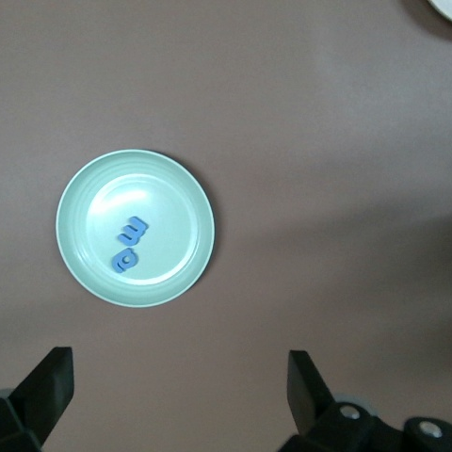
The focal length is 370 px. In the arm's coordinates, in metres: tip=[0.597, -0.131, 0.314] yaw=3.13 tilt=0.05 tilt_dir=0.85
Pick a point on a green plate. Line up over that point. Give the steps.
Green plate: pixel (89, 188)
Going straight down, the gripper lands at: (204, 249)
Gap right in the picture ≈ -0.144 m
Gap up in the picture ≈ 0.079 m
Picture right, in the arm's axes = (cos(yaw), sin(yaw)) = (cos(3.13), sin(3.13)) = (-1.000, 0.012)
Picture up, in the arm's axes = (-sin(yaw), cos(yaw)) = (-0.012, -1.000)
Move = gap right · picture right + gap up · picture up = -0.144 · (-1.000, 0.012) + 0.079 · (-0.012, -1.000) = (0.143, -0.081) m
New position = tip + move = (0.597, -0.131) + (0.143, -0.081) = (0.740, -0.212) m
Distance to move = √(0.143² + (-0.081)²) = 0.164 m
Lined up to begin with (within 0.02 m)? 0.164 ≥ 0.02, so no
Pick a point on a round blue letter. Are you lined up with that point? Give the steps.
Round blue letter: pixel (124, 259)
Going straight down, the gripper lands at: (204, 249)
Gap right in the picture ≈ -0.105 m
Gap up in the picture ≈ -0.014 m
Picture right, in the arm's axes = (cos(yaw), sin(yaw)) = (cos(3.13), sin(3.13)) = (-1.000, 0.012)
Picture up, in the arm's axes = (-sin(yaw), cos(yaw)) = (-0.012, -1.000)
Move = gap right · picture right + gap up · picture up = -0.105 · (-1.000, 0.012) + (-0.014) · (-0.012, -1.000) = (0.105, 0.013) m
New position = tip + move = (0.597, -0.131) + (0.105, 0.013) = (0.702, -0.118) m
Distance to move = √(0.105² + 0.013²) = 0.106 m
Lined up (within 0.02 m)? 0.106 ≥ 0.02, so no
